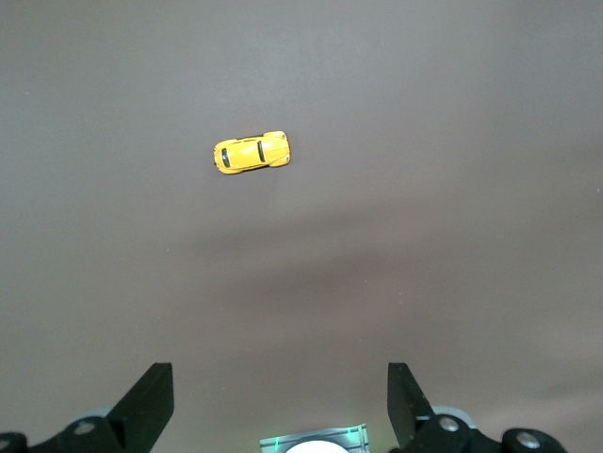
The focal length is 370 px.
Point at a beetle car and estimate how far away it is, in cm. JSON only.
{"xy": [267, 150], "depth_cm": 49.7}
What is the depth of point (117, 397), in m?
0.626
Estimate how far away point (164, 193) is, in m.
0.539
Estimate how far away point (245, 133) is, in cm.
52.0
